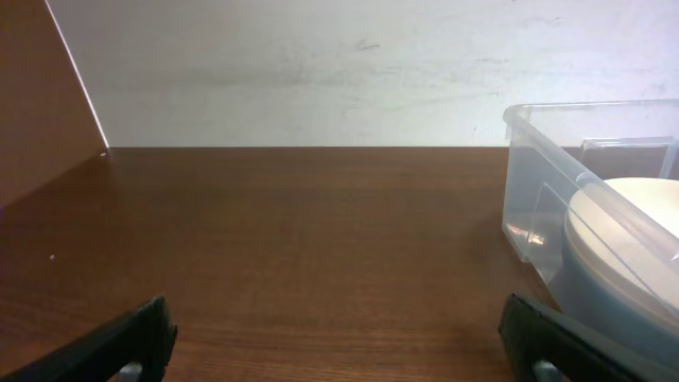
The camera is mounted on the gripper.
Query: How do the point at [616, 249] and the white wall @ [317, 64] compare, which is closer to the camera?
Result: point at [616, 249]
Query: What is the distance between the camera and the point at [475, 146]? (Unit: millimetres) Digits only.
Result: 600
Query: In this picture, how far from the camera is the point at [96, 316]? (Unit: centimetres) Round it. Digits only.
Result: 31
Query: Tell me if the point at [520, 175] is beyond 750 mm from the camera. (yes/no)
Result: No.
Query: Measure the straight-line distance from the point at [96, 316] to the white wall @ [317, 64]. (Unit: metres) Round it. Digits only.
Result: 0.45
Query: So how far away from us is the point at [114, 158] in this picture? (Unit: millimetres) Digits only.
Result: 642
